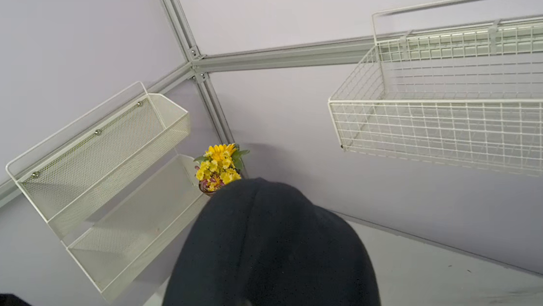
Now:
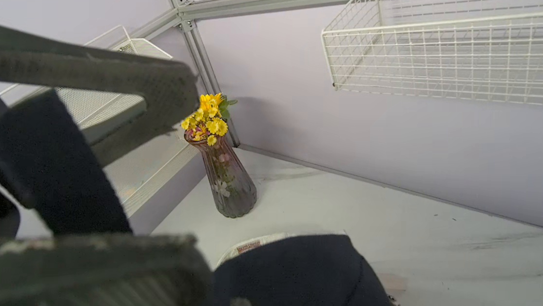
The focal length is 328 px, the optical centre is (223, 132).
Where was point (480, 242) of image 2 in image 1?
[497, 295]
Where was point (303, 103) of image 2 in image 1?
[314, 151]
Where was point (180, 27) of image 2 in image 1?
[194, 78]
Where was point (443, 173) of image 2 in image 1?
[455, 222]
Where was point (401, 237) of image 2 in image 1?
[416, 289]
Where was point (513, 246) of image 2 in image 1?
[530, 300]
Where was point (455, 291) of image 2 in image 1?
out of view
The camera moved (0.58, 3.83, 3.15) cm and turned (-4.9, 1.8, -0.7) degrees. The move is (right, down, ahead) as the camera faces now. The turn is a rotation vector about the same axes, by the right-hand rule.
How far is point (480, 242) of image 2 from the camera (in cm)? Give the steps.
In image 1: (497, 295)
Lens distortion: small, but non-square pixels can throw off triangulation
Depth ≈ 52.4 cm
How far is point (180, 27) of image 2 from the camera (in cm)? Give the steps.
In image 1: (194, 78)
Lens distortion: small, but non-square pixels can throw off triangulation
Depth ≈ 83.8 cm
